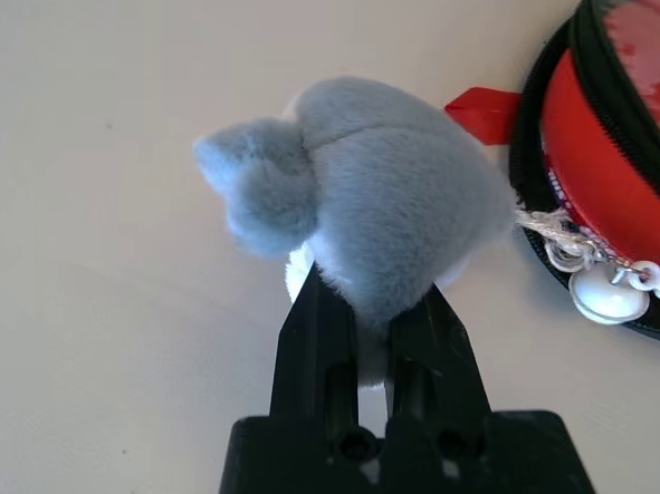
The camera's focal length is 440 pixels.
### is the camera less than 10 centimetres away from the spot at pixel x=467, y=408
yep

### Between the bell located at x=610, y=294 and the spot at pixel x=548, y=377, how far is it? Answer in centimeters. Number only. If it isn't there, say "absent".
3.4

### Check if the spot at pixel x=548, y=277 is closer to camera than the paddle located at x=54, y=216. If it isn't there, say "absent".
absent

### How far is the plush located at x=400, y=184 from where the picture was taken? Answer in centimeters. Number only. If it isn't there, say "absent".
9.4

